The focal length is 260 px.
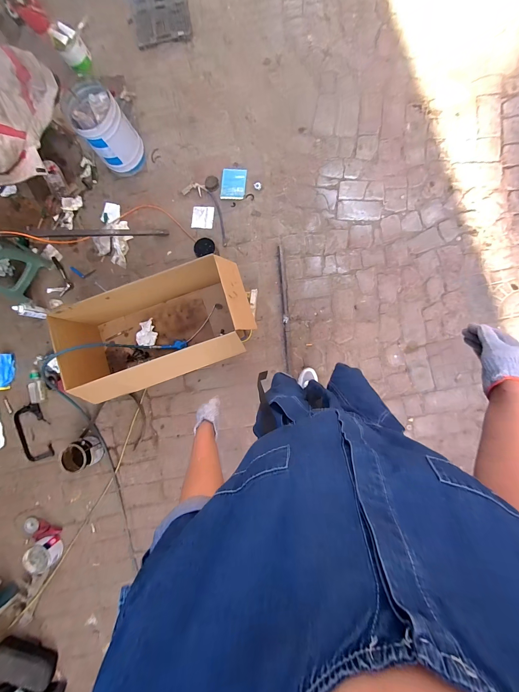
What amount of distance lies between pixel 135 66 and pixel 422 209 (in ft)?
6.205

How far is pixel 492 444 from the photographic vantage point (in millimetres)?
415

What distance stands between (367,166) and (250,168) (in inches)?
25.32

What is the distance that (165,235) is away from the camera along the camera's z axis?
1.559m

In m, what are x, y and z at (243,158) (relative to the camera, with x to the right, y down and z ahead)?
(-0.091, -1.077, 1.514)

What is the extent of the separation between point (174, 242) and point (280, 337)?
840mm

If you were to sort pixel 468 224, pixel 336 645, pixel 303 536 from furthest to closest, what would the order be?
1. pixel 468 224
2. pixel 303 536
3. pixel 336 645

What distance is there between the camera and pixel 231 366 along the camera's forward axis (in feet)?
4.892

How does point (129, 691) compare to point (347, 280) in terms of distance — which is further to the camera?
point (347, 280)

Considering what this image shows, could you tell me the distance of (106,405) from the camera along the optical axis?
1.532 metres

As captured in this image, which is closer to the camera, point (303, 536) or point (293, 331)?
point (303, 536)

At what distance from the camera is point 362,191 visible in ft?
4.648

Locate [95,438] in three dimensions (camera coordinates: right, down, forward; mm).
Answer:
(-942, 531, 1517)

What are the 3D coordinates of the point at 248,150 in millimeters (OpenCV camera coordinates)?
(-65, -1118, 1509)

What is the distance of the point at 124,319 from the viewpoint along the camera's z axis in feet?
5.113

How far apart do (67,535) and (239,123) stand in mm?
2582

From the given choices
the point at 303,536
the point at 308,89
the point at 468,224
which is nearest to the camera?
the point at 303,536

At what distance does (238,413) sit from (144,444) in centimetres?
57.0

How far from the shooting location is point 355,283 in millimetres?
1404

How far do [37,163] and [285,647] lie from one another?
1.967m

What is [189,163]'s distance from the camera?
156.2 cm

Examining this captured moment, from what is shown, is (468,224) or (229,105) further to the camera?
(229,105)

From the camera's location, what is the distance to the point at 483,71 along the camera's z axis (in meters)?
1.415
